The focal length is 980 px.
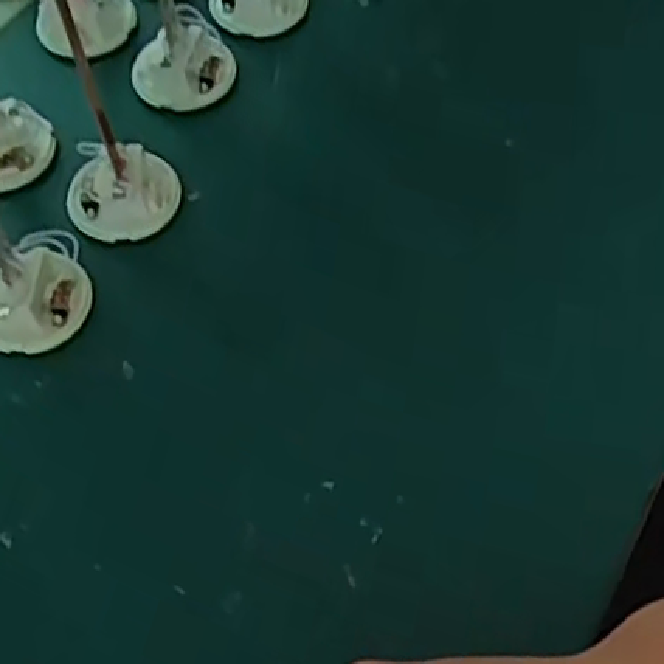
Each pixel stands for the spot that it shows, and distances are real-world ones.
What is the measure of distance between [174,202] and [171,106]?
0.049 metres

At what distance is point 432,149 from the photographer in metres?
0.369

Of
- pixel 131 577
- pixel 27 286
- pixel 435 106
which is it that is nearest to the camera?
pixel 131 577

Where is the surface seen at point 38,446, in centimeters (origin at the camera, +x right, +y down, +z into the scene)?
(-9.0, 3.5, 30.1)

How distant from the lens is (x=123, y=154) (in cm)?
33.9

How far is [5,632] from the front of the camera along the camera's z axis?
0.888ft

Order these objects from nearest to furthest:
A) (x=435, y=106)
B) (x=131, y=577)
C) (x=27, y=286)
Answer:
(x=131, y=577) → (x=27, y=286) → (x=435, y=106)

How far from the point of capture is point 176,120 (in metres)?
0.373

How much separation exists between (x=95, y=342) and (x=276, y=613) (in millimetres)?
109

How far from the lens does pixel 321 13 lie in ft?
1.330

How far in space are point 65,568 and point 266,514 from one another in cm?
5.9

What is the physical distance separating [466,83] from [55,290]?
201mm

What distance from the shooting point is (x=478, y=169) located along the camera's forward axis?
1.222 ft

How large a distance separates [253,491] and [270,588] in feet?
0.097

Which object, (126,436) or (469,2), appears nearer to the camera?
(126,436)

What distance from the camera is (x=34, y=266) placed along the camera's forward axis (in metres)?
0.322

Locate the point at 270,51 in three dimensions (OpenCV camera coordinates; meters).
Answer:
(-0.024, -0.111, 0.394)

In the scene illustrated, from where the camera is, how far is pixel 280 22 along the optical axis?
39.6 centimetres

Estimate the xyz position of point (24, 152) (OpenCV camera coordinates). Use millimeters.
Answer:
(-111, -65, 358)

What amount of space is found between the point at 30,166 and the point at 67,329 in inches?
2.97

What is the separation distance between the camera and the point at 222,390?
0.998 feet

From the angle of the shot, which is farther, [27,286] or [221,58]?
[221,58]

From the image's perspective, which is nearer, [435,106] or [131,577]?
[131,577]
